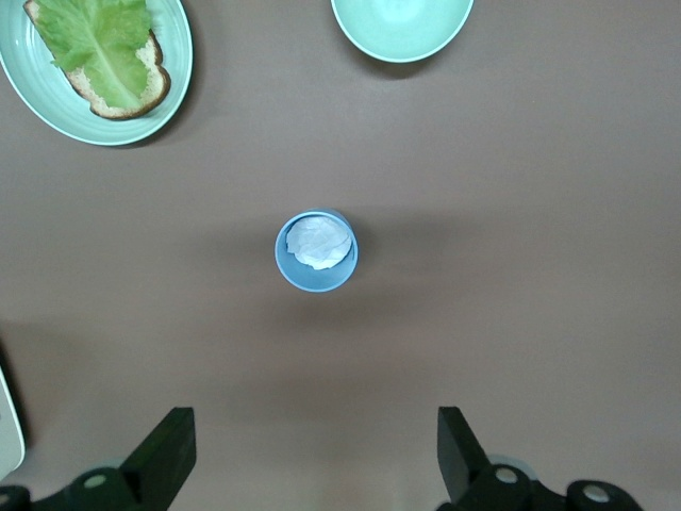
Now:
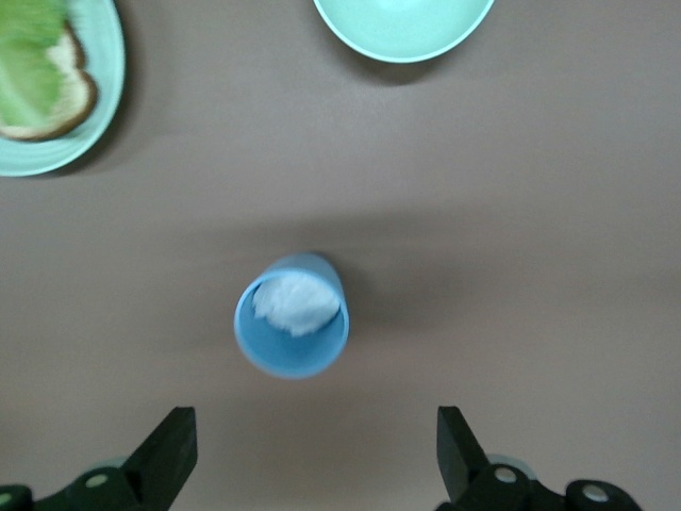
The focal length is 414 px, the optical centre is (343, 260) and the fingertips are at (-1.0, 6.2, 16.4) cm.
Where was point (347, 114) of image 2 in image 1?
[358, 101]
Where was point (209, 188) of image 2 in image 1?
[251, 158]
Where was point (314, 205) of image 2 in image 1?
[332, 172]
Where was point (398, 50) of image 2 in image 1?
[398, 52]
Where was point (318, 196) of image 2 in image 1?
[335, 165]
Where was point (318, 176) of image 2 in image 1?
[336, 149]
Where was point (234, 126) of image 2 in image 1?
[272, 109]
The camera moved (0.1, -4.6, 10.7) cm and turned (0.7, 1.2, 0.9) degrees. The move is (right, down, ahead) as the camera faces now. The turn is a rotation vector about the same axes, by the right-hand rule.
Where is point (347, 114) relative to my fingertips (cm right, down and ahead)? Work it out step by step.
Match in image 1: (358, 101)
Lens distortion: small
With the camera's turn undone = (358, 101) rotated by (-0.7, -1.2, -0.9) degrees = (347, 107)
Shift in y = 107 − 114 = -7 px, too small to triangulate
Depth ≈ 34.7 cm
Right of the camera = (x − centre x) × depth / focal length = (347 − 343) × 34.7 / 414 = 0.3 cm
Down from the camera = (y − centre y) × depth / focal length = (114 − 260) × 34.7 / 414 = -12.2 cm
From the fingertips = (right, down, depth) − fingertips = (0.3, -12.2, 34.7) − (-1.0, 6.2, 16.4) = (1.3, -18.4, 18.3) cm
Would closing now pinch that exact spot? no
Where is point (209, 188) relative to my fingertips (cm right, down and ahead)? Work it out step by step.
Match in image 1: (251, 158)
Lens distortion: small
With the camera's turn undone = (251, 158) rotated by (-0.7, -1.2, -0.9) degrees = (241, 164)
Shift in x = 241 − 209 = 32 px
Pixels from centre = 241 − 343 = -102 px
Depth = (focal length × move right − pixels from centre × move ahead) / shift = (414 × 0.1 − (-102) × 10.7) / 32 = (41.4 − (-1091.4)) / 32 = 1132.8 / 32 = 35.4 cm
Right of the camera ≈ -11.6 cm
Down from the camera ≈ -6.1 cm
From the fingertips = (right, down, depth) − fingertips = (-11.6, -6.1, 35.4) − (-1.0, 6.2, 16.4) = (-10.6, -12.3, 19.0) cm
Would closing now pinch that exact spot? no
